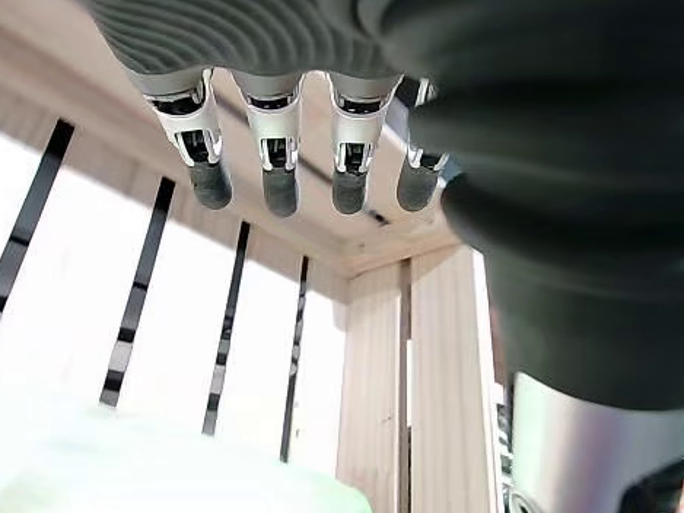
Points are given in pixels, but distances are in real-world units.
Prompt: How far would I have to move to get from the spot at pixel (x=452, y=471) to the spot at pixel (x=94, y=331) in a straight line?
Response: 292 mm

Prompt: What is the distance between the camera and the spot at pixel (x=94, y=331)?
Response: 294 mm

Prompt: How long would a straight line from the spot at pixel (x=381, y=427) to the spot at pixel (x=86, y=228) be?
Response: 300 mm

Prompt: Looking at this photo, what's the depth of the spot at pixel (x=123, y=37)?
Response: 81 mm

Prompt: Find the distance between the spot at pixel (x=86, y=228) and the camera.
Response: 309 mm

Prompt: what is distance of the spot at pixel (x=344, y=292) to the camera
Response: 502 mm

